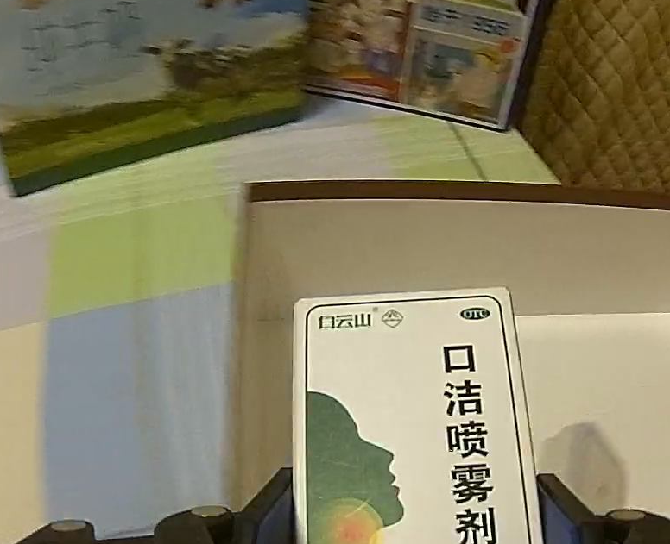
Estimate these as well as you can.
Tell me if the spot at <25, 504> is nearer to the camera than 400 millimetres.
Yes.

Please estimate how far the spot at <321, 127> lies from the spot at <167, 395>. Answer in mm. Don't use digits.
Three hundred three millimetres.

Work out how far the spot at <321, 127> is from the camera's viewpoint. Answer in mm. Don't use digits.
Five hundred eighty-seven millimetres.

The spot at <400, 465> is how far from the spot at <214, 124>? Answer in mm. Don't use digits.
Four hundred seventy-four millimetres.

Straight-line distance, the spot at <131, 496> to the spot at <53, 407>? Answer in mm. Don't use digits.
Eighty-three millimetres.

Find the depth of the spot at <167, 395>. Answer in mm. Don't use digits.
Three hundred eighty-six millimetres.

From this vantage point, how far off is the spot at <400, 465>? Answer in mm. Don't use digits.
One hundred twenty-one millimetres.

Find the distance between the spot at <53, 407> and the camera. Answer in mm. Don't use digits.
Three hundred seventy-four millimetres.

